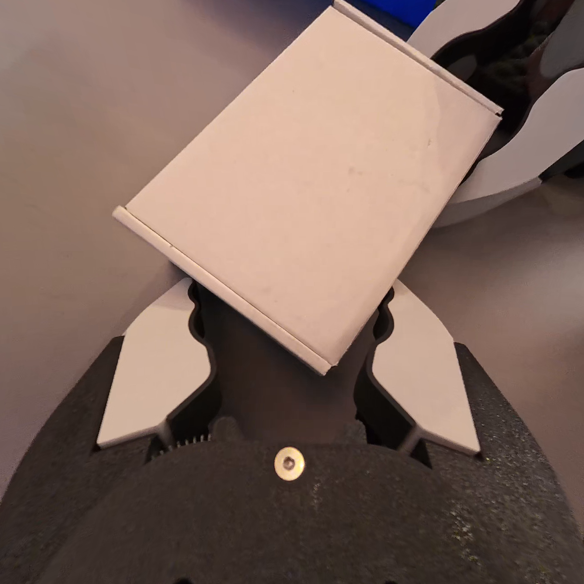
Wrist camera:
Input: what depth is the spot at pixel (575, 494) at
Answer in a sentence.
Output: From the viewpoint of this photo, the spot at pixel (575, 494) is 14.0 centimeters away.
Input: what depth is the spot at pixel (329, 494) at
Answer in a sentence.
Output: From the viewpoint of this photo, the spot at pixel (329, 494) is 4.5 centimeters away.
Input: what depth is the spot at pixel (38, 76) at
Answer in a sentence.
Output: From the viewpoint of this photo, the spot at pixel (38, 76) is 16.2 centimeters away.
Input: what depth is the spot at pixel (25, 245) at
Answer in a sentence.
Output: From the viewpoint of this photo, the spot at pixel (25, 245) is 14.1 centimeters away.
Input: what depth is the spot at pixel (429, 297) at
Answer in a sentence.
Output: From the viewpoint of this photo, the spot at pixel (429, 297) is 15.6 centimeters away.
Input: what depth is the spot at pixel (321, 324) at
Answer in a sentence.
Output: From the viewpoint of this photo, the spot at pixel (321, 324) is 8.9 centimeters away.
